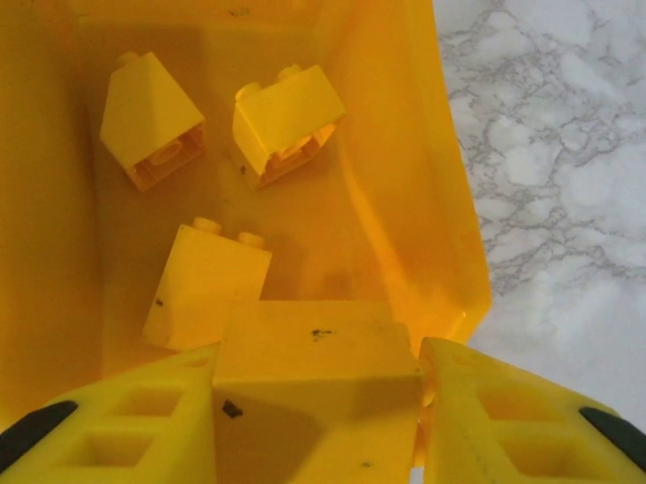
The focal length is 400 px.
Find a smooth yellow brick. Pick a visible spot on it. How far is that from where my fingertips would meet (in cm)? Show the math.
Where the fingertips would meet: at (325, 363), depth ≈ 9.5 cm
Smooth yellow brick: at (317, 378), depth ≈ 6.9 cm
Forward = object depth - fingertip depth = 6.9 - 9.5 = -2.6 cm
Right of the fingertips ≈ -0.2 cm
Down from the fingertips ≈ -0.6 cm
Total distance = √(forward² + right² + down²) = √((-2.6)² + (-0.2)² + (-0.6)²) = 2.7 cm
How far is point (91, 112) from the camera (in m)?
0.152
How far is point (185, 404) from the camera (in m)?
0.065
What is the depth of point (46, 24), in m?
0.118
